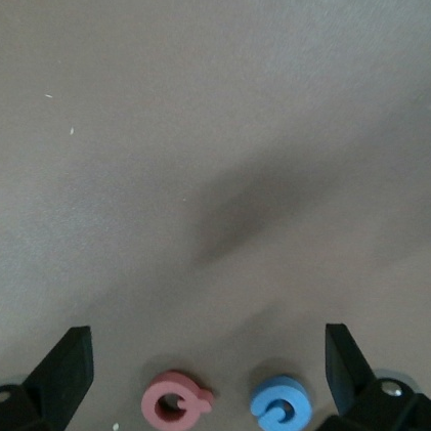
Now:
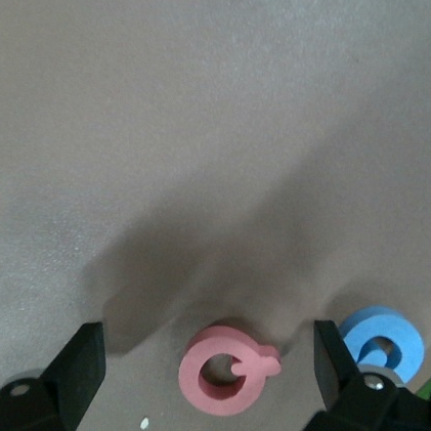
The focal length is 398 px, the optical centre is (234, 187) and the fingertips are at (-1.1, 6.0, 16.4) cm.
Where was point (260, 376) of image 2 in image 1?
[196, 411]
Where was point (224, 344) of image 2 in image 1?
[175, 387]
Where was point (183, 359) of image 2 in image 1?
[145, 392]
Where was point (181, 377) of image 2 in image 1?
[143, 403]
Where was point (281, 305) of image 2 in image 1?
[217, 366]
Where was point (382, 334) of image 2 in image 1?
[283, 398]
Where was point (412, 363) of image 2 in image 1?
[301, 421]
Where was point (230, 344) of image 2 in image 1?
[179, 388]
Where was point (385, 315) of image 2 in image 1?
[287, 386]
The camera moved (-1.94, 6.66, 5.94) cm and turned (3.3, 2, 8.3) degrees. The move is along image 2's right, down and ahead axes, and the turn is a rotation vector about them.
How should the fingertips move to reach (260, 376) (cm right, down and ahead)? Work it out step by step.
In image 1: (196, 411)
Lens distortion: small
With the camera's turn undone = (196, 411) rotated by (-3.3, -2, -8.3) degrees = (216, 447)
Disparity in y = 447 - 376 = 71 px
Pixels from centre = 447 - 187 = 260 px
Depth = (focal length * move down - pixels from centre * move ahead) / disparity = (398 * 6.66 - 260 * 5.94) / 71 = (2650.68 - 1544.4) / 71 = 1106.28 / 71 = 15.6 cm
Right of the camera = (x - centre x) * depth / focal length = (260 - 234) * 15.6 / 398 = 1.0 cm
Down from the camera = (y - centre y) * depth / focal length = (376 - 187) * 15.6 / 398 = 7.4 cm
From the fingertips = (right, down, depth) - fingertips = (1.0, 7.4, 15.6) - (-1.1, 6.0, 16.4) = (2.1, 1.4, -0.8) cm
Between the fingers? maybe
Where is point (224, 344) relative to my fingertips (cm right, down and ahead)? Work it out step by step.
In image 1: (175, 387)
Lens distortion: small
With the camera's turn undone = (175, 387) rotated by (-3.3, -2, -8.3) degrees = (191, 425)
Disparity in y = 425 - 344 = 81 px
Pixels from centre = 425 - 187 = 238 px
Depth = (focal length * move down - pixels from centre * move ahead) / disparity = (398 * 6.66 - 238 * 5.94) / 81 = (2650.68 - 1413.72) / 81 = 1236.96 / 81 = 15.3 cm
Right of the camera = (x - centre x) * depth / focal length = (224 - 234) * 15.3 / 398 = -0.4 cm
Down from the camera = (y - centre y) * depth / focal length = (344 - 187) * 15.3 / 398 = 6.0 cm
From the fingertips = (right, down, depth) - fingertips = (-0.4, 6.0, 15.3) - (-1.1, 6.0, 16.4) = (0.7, 0.0, -1.1) cm
Between the fingers? yes
